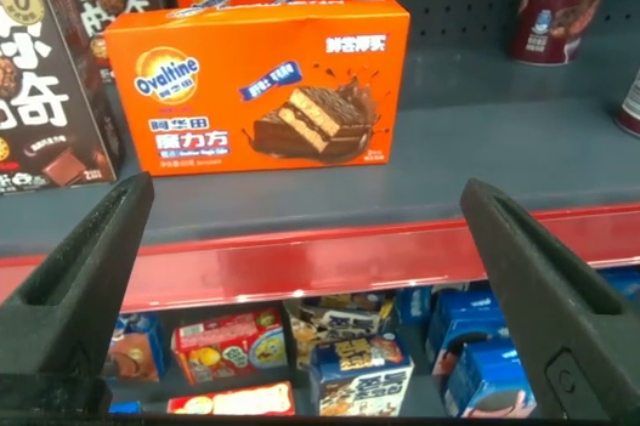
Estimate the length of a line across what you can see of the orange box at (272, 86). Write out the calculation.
Actual size ~ 17.4 cm
Edge pixels: (120, 95), (400, 79)
Apparent size = sqrt((400 - 120)**2 + (95 - 79)**2) = 280 px
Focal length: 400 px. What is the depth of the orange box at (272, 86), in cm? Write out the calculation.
Distance = focal length * actual size / apparent size = 400 * 17.4 / 280 = 24.9 cm
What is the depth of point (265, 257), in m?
0.24
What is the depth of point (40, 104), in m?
0.24
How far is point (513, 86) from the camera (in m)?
0.38
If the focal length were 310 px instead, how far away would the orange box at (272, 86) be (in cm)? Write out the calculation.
Distance = focal length * actual size / apparent size = 310 * 17.4 / 280 = 19.3 cm
